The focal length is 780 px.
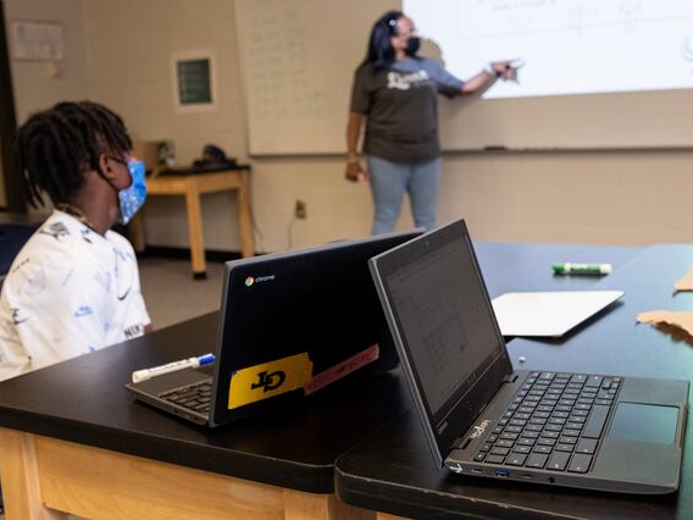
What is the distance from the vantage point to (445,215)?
4.32 m

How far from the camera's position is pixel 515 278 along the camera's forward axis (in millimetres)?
1671

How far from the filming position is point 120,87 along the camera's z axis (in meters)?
5.57

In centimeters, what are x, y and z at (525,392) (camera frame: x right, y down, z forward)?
(21, 16, 93)

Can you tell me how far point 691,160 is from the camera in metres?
3.58

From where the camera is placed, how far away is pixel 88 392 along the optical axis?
1087mm

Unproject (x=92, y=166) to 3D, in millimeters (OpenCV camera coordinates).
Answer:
(-525, -193, 1618)

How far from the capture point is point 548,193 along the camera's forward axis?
396 cm

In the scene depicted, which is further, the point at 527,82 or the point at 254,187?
the point at 254,187

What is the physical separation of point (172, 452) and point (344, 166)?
12.5 feet

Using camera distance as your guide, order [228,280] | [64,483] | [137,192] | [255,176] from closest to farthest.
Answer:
[228,280], [64,483], [137,192], [255,176]

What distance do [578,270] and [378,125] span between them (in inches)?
91.7

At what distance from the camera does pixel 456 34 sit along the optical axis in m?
3.98

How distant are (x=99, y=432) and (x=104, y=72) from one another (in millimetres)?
5114

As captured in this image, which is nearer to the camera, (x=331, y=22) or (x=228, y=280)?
(x=228, y=280)

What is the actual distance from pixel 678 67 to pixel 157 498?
3.22m

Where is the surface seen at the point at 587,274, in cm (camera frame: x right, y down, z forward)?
(52, 3, 170)

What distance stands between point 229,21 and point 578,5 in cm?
224

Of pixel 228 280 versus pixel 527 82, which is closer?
pixel 228 280

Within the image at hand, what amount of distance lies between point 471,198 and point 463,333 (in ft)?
11.0

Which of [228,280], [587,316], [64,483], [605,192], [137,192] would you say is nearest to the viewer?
[228,280]

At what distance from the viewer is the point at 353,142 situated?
13.3 feet

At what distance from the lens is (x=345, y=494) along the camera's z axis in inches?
31.0
